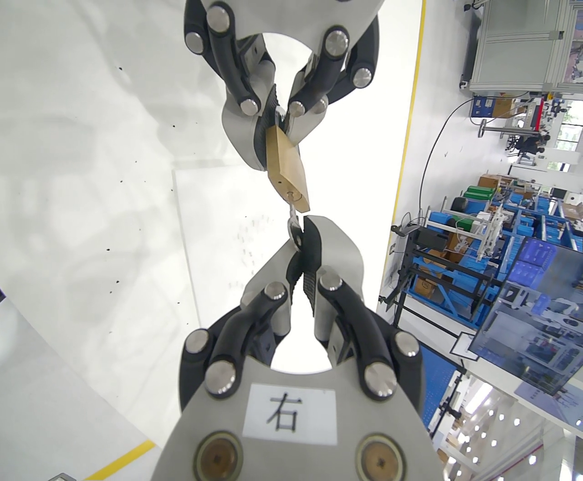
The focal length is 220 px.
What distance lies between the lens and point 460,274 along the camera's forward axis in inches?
108.61

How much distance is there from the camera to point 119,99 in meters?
0.15

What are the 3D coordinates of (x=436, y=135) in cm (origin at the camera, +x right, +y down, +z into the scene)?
(163.7, -110.6, 253.0)

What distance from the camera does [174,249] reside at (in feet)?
0.73

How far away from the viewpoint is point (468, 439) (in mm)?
4451

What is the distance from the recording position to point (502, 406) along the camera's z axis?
399.9 centimetres

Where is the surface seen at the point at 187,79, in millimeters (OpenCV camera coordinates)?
(-96, -130, 179)

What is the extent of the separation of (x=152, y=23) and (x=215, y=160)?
115 millimetres

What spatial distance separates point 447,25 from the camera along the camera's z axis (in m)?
1.90

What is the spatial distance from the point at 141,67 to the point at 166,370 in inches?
13.06

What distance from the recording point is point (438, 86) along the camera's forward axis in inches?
83.94

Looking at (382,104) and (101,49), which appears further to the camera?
(382,104)

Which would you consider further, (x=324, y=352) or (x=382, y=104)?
(x=324, y=352)

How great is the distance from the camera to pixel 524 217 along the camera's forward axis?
4.79 meters

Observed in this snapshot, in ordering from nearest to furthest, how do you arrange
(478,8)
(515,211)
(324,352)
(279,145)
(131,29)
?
(279,145) < (131,29) < (324,352) < (478,8) < (515,211)

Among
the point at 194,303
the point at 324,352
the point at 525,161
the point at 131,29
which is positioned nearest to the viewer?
the point at 131,29

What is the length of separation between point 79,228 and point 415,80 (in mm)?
2409

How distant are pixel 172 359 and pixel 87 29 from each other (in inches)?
13.18

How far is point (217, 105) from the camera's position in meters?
0.20

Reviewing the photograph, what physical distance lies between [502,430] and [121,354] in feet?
23.36

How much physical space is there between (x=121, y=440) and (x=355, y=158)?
0.54 meters

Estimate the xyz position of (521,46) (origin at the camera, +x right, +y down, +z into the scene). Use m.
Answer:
(2.404, -1.975, 2.063)

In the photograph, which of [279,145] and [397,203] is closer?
[279,145]
